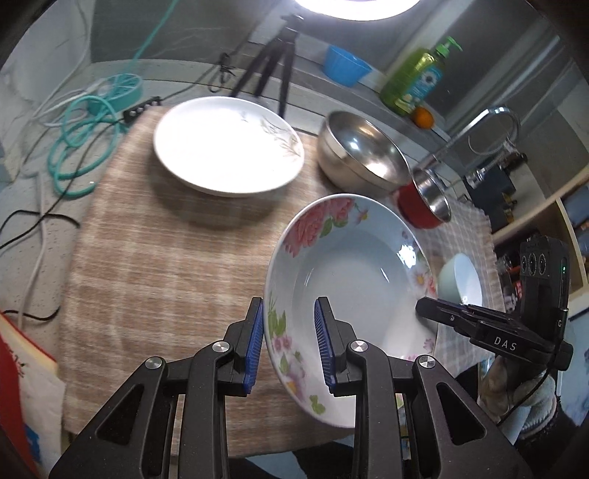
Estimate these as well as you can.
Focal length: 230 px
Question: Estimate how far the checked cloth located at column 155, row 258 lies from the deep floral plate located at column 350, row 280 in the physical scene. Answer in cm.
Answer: 17.0 centimetres or so.

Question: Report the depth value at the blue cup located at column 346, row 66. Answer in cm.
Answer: 35.7 centimetres from the camera.

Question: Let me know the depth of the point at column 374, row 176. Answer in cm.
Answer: About 23.6 centimetres from the camera.

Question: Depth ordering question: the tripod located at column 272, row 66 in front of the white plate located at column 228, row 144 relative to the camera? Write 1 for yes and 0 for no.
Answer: 0

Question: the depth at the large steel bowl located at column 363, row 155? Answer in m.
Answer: Approximately 0.322 metres.

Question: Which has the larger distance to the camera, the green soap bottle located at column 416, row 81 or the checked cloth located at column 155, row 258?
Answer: My answer is the green soap bottle.

